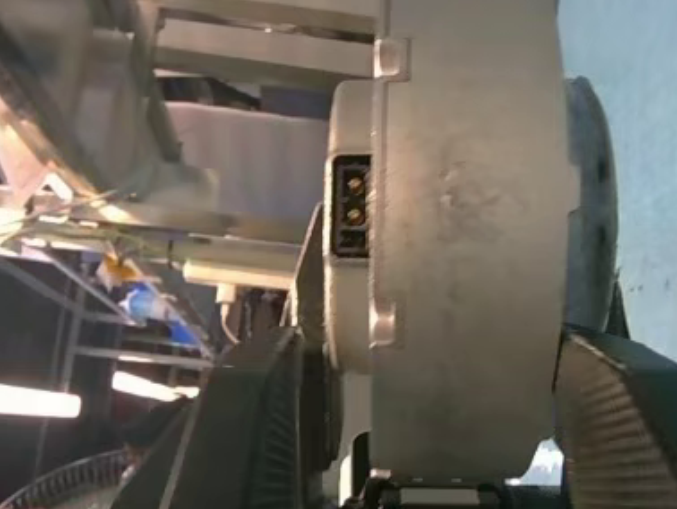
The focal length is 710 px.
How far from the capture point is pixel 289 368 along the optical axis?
89 mm

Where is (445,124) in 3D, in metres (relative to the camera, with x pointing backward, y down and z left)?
(-0.093, -0.017, -0.014)

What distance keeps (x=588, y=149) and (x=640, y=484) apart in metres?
0.052

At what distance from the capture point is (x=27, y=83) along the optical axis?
0.659 meters

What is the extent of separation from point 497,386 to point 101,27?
2.967 feet

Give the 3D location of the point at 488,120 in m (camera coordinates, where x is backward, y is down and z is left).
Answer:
(-0.092, -0.017, -0.020)

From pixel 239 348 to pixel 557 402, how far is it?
4.2 cm

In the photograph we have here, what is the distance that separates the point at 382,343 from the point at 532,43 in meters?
0.046

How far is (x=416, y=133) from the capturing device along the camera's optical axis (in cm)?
9.3

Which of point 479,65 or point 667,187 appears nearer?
point 479,65

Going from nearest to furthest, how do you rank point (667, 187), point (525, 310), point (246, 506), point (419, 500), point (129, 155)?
point (246, 506), point (525, 310), point (419, 500), point (667, 187), point (129, 155)

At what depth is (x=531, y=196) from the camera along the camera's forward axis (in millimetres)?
89

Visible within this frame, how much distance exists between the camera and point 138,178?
3.080ft

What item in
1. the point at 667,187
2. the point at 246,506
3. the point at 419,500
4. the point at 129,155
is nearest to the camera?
the point at 246,506

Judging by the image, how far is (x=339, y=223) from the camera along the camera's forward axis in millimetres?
103

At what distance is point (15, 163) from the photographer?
31.53 inches

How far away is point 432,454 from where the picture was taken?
9.8 centimetres

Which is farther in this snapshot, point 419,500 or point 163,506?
point 419,500

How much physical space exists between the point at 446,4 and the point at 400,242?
1.47 inches

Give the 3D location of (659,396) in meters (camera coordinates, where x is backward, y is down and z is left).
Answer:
(-0.074, 0.015, -0.034)

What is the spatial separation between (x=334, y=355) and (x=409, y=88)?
0.040m

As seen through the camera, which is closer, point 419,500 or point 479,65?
point 479,65

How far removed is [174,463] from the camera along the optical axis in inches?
2.73
